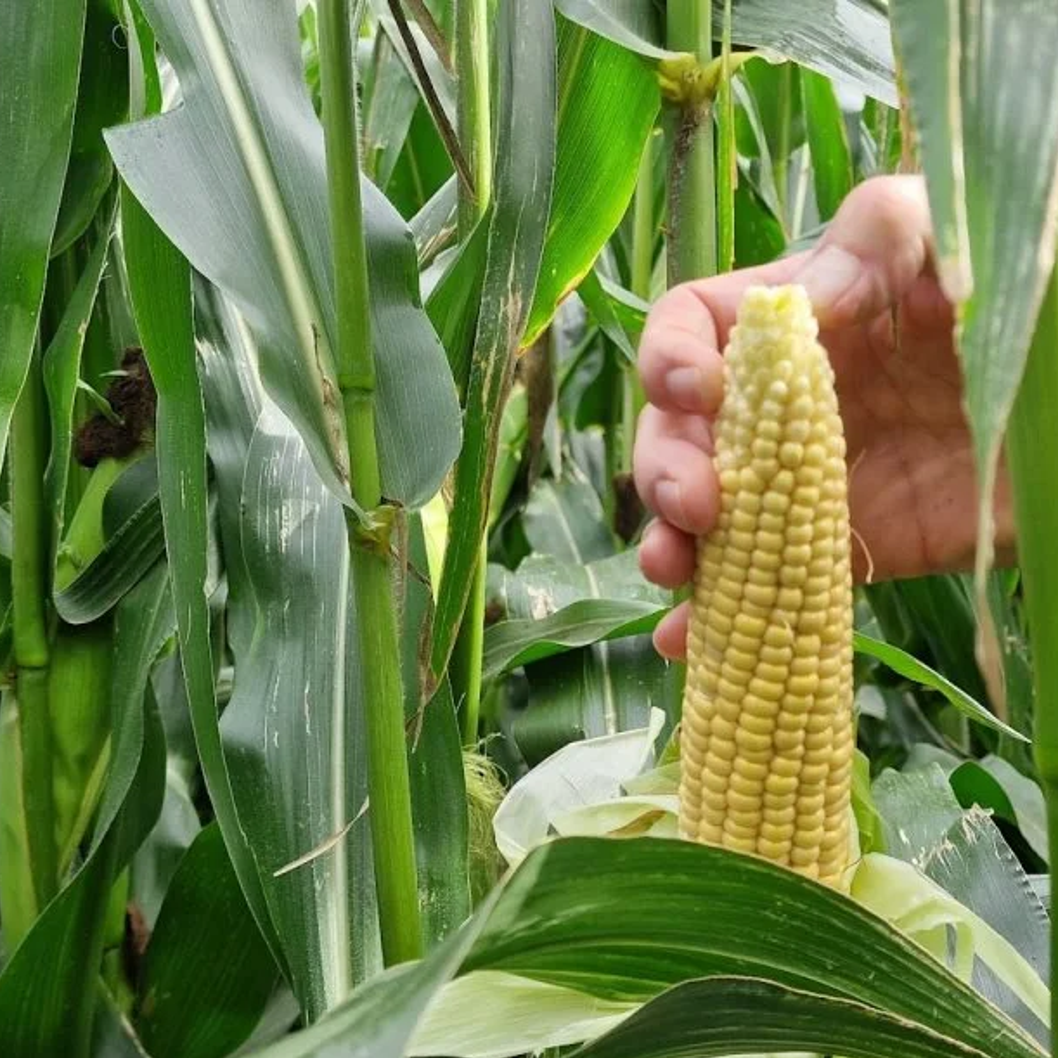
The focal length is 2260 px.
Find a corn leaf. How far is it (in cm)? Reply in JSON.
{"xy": [290, 672], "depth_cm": 84.6}
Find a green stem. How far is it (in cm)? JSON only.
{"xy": [33, 638], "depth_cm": 93.5}
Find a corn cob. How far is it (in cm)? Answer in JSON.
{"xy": [774, 606], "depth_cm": 67.2}
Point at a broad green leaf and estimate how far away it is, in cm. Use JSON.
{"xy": [191, 522], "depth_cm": 79.7}
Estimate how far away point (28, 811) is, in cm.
95.8
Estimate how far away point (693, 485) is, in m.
0.69
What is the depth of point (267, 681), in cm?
83.7
